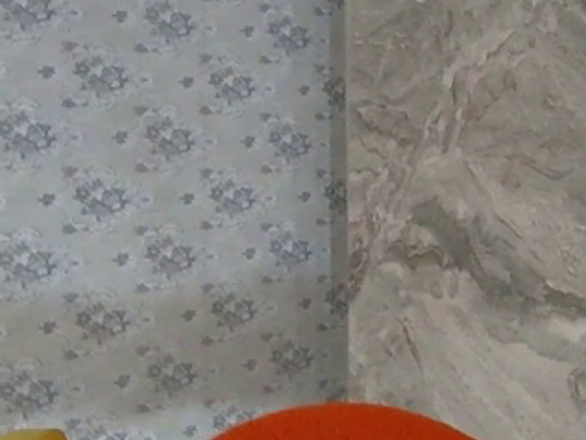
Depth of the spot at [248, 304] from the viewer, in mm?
I'd estimate 770mm.
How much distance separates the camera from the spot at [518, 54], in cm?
Approximately 49.5cm.
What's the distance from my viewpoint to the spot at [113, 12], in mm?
Maybe 703mm.
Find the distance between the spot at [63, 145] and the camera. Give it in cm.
Around 69.0cm.
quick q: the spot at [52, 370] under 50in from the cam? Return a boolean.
true
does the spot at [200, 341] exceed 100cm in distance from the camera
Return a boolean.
false
